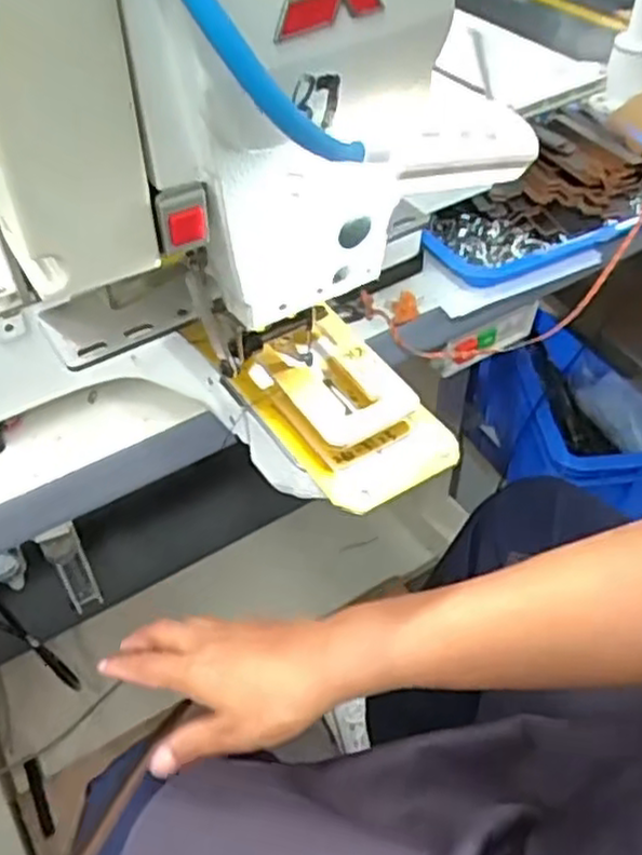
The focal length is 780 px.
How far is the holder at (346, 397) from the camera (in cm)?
38.2
